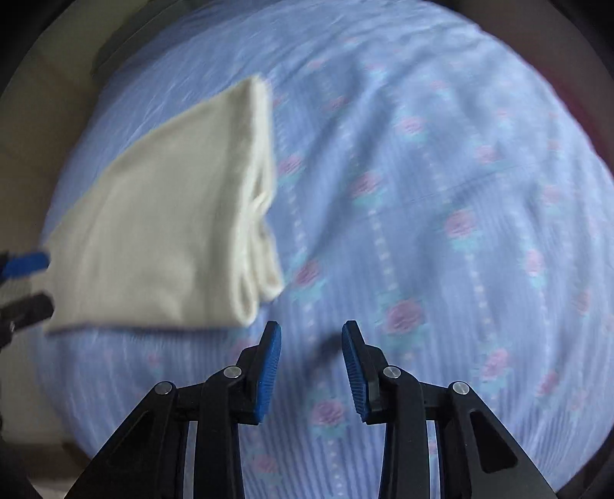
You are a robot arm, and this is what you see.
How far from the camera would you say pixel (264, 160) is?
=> 14.6cm
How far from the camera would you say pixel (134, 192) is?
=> 18.5cm
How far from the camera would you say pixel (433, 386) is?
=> 6.6cm
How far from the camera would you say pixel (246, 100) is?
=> 16.1cm
